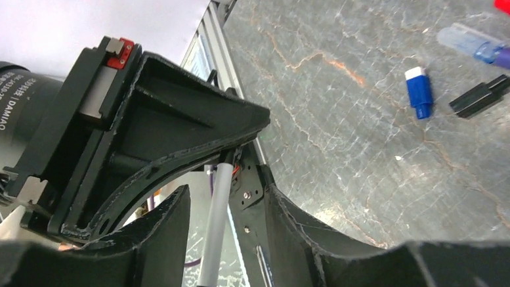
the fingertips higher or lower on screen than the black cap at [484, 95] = lower
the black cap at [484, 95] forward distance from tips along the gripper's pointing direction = 0.072 metres
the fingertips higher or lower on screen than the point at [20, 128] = lower
